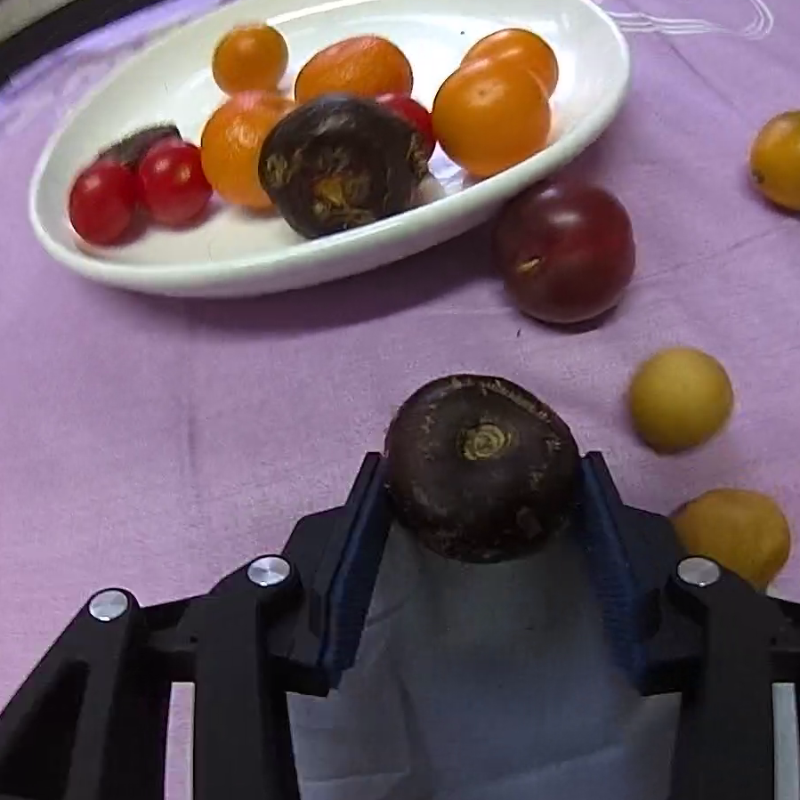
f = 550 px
(1) What width must the gripper clear to close on the dark red fruit near (566, 252)? Give it in centimetres. Leave out the unit.
Solution: 3.7
(2) Estimate how far from the lens the purple cloth is. Give it in centimetres. Leave out the unit.
Solution: 14.6
(3) I'd like the distance from the camera to the white plate. Give it in centimetres. Leave out the unit.
Solution: 26.4
(4) The dark red fruit near (566, 252) or the orange-yellow fruit near (249, 59), which one's closer?
Solution: dark red fruit
